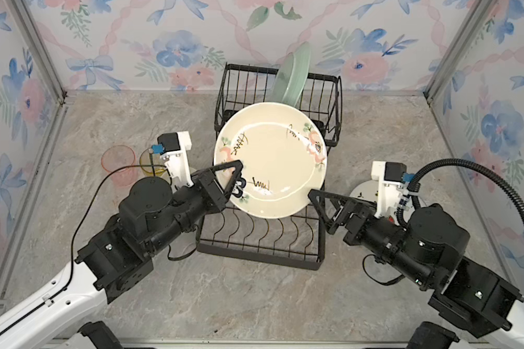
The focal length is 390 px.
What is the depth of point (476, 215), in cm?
102.2
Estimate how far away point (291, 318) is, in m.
0.818
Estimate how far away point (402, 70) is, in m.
1.204
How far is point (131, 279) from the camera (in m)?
0.524
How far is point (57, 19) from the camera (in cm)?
105.6
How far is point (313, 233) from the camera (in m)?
0.912
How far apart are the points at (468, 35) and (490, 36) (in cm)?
6.3
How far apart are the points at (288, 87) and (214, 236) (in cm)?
38.9
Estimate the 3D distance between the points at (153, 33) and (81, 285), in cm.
76.9
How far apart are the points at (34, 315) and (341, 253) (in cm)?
67.4
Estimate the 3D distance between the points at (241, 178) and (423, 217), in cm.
28.0
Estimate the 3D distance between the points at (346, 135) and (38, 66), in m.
0.921
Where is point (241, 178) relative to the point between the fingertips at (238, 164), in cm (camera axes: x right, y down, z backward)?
0.6, 2.4, 0.7
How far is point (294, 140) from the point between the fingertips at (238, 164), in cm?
10.7
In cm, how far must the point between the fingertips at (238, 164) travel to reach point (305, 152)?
12.1
